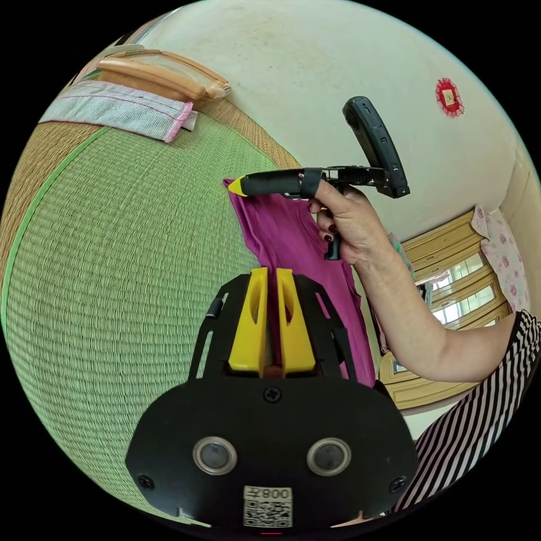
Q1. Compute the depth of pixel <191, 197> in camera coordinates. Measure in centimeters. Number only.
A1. 19.1

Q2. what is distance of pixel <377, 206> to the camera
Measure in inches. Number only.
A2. 42.5

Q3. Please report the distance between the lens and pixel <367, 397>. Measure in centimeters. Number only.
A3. 4.2

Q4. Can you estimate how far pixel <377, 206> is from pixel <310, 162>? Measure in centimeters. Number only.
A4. 74.1

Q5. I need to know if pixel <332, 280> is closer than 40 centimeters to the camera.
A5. nope

